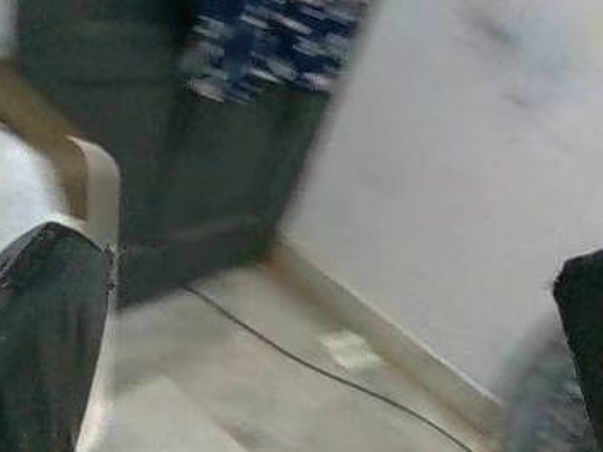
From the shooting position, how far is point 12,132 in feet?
1.238

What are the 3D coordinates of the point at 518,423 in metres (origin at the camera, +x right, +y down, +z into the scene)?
(0.132, 0.120, 0.426)

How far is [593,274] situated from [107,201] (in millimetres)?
344

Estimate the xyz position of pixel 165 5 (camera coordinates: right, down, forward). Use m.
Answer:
(-0.188, -0.304, 0.960)

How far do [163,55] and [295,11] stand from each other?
8.66 inches

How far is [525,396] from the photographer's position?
42.2cm

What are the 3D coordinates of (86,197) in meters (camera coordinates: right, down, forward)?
(-0.120, -0.016, 0.386)

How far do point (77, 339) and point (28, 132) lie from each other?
0.329 metres

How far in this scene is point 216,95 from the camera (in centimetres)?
95.5

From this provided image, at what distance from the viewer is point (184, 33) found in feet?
3.324

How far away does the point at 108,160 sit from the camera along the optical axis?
0.407m

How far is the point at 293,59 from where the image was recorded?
3.668 feet

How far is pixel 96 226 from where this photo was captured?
0.397m

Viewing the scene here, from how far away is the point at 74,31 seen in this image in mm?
876

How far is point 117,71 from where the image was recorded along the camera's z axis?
0.962 meters
